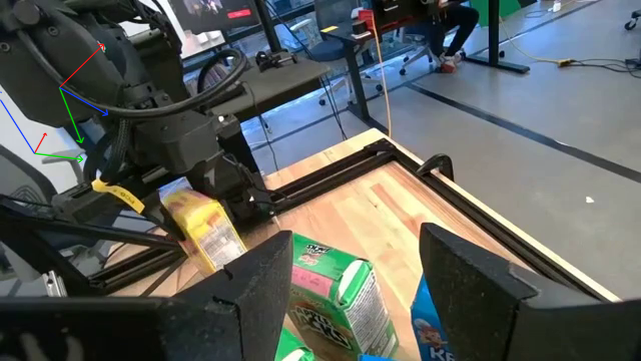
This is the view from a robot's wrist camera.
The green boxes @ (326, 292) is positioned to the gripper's left.
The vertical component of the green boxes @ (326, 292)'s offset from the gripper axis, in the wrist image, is 8 cm down.
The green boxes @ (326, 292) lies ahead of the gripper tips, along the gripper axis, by 7 cm.
